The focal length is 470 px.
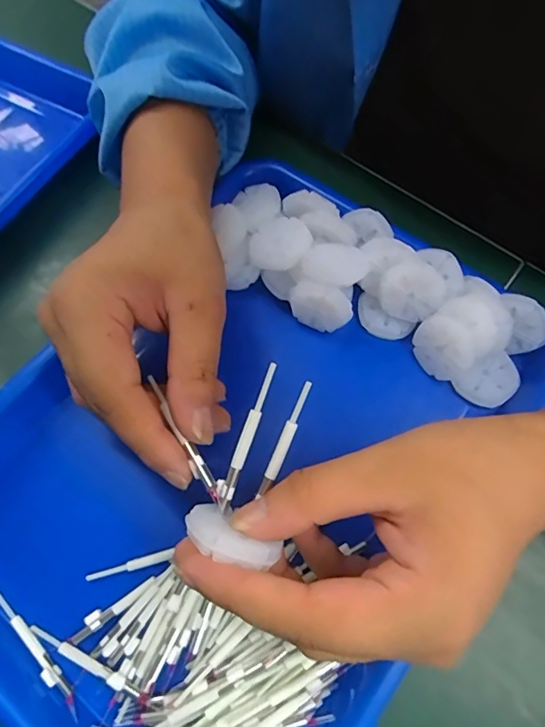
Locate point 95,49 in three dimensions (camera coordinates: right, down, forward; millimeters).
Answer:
(-120, -213, 320)

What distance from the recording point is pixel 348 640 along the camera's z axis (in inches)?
5.90

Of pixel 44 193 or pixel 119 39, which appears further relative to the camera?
pixel 44 193

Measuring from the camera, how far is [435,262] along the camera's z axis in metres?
0.280

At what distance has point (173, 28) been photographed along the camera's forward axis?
0.948ft

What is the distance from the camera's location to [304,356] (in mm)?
308

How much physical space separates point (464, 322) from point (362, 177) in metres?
0.160

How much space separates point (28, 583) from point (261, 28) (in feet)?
1.192

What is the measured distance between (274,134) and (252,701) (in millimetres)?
369

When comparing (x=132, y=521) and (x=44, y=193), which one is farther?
(x=44, y=193)

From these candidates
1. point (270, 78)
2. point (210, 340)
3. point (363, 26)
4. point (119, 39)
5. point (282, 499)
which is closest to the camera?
point (282, 499)

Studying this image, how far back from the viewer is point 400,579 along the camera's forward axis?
15.6 cm

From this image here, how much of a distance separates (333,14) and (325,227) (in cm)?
12.1

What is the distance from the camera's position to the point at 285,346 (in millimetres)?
307

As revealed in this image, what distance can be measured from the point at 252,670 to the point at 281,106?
0.369m

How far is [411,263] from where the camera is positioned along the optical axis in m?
0.274

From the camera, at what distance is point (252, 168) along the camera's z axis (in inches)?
12.63

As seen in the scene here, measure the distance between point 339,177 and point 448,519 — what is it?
0.923ft

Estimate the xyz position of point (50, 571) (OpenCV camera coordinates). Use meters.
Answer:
(-0.118, 0.111, 0.252)

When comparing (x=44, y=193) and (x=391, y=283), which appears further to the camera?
(x=44, y=193)

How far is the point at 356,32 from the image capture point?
0.252 metres

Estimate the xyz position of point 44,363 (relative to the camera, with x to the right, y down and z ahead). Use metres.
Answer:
(-0.131, 0.000, 0.271)

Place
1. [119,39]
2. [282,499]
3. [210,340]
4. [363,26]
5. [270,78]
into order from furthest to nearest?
[270,78] → [119,39] → [363,26] → [210,340] → [282,499]
